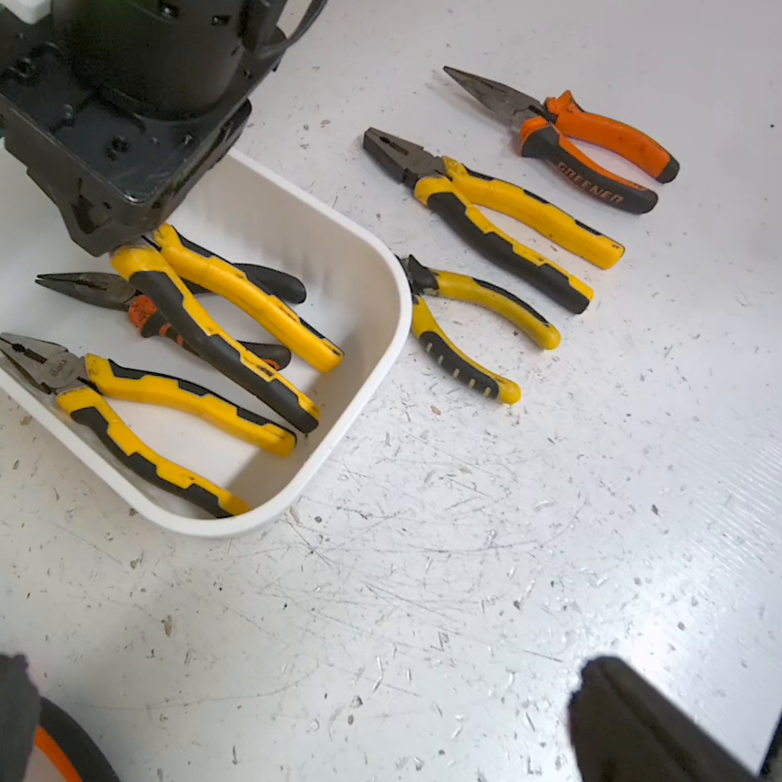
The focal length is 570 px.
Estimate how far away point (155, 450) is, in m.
0.301
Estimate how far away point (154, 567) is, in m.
0.277
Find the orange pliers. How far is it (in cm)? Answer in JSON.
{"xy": [553, 122], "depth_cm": 38.6}
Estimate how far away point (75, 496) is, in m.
0.292
